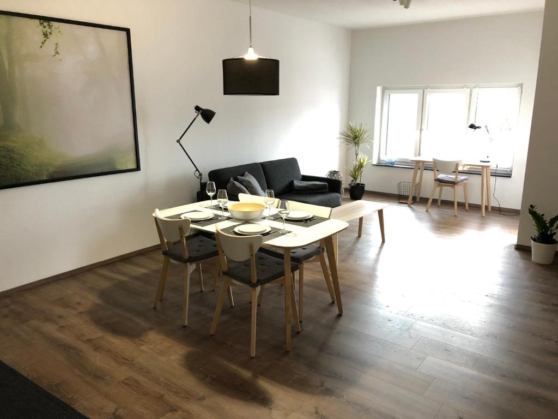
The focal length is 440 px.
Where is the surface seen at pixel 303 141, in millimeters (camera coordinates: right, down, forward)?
(392, -1074, 6930)

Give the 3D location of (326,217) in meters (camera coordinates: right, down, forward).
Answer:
(0.37, 0.07, 3.42)

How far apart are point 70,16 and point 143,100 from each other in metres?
0.98

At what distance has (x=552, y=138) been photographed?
4.44 m

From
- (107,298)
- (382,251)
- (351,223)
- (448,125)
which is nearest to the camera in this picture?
(107,298)

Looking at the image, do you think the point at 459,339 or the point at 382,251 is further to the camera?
the point at 382,251

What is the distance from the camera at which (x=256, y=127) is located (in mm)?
5953

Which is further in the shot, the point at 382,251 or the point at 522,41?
the point at 522,41

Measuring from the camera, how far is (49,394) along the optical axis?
7.91ft

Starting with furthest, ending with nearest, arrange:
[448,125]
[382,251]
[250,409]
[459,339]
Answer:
[448,125] > [382,251] > [459,339] > [250,409]

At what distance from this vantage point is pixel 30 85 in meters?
3.57

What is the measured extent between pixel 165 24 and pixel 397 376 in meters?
3.98

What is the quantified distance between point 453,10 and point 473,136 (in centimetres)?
193

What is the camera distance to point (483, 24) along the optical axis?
6316mm

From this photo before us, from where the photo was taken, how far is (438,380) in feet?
8.32

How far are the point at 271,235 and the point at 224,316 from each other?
2.77 feet

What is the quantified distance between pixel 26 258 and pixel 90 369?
1.59m

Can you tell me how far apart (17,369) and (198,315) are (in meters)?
1.20

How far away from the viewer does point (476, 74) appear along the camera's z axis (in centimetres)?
652

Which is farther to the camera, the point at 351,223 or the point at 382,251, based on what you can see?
the point at 351,223

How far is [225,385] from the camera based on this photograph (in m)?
2.50

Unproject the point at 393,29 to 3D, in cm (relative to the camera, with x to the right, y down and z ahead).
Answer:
(186, -292, 711)

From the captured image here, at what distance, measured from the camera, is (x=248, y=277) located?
285cm
